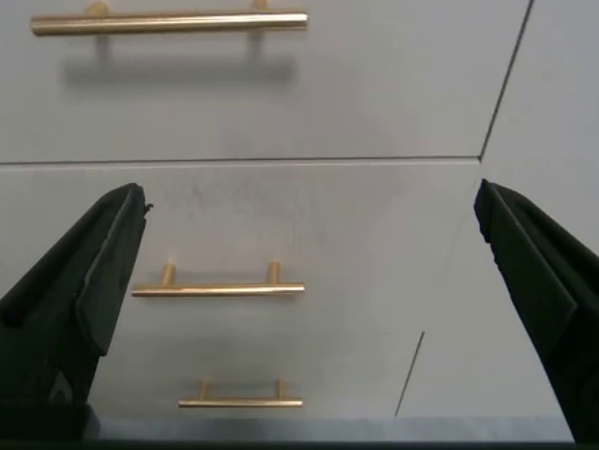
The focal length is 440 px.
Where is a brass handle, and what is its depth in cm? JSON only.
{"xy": [99, 22], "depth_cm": 24.3}
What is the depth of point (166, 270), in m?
0.435
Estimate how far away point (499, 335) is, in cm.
55.0
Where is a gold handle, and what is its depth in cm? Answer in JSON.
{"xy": [271, 288], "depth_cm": 42.9}
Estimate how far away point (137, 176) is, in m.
0.356
